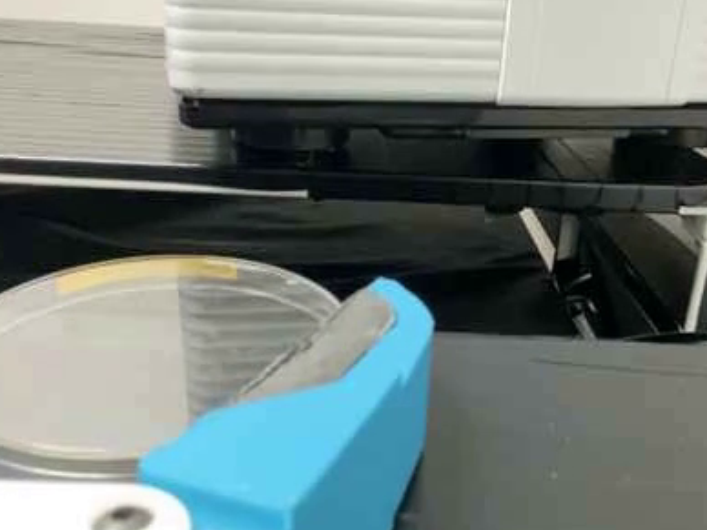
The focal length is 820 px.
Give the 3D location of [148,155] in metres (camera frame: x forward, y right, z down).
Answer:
(0.395, -0.098, -0.052)

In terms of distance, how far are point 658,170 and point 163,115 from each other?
0.272 meters

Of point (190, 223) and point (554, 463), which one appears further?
point (190, 223)

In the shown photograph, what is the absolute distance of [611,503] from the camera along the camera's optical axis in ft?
0.454

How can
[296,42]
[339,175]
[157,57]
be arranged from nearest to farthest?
[296,42] < [339,175] < [157,57]

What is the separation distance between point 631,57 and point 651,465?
0.211 m

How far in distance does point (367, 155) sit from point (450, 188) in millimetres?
45

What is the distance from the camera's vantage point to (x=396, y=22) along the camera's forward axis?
0.992 ft

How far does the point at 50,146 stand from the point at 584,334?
0.357 meters

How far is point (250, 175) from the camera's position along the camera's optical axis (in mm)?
379

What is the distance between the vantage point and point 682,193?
35.6 centimetres

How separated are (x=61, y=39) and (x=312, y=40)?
52.3cm

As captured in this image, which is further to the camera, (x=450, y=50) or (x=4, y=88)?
(x=4, y=88)

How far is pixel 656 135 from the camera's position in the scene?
0.419 m

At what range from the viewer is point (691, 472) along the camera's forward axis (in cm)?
14.8

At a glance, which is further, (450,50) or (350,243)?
(350,243)

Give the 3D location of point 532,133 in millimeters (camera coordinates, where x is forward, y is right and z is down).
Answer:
(351, 78, -57)

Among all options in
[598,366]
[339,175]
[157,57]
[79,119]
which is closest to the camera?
[598,366]

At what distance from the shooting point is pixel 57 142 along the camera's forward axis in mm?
412

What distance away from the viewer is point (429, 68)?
0.311m

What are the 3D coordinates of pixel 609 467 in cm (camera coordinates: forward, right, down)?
(14.8, 4.6, 3.6)

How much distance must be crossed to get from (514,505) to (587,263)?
478 mm

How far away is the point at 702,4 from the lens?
0.309 meters
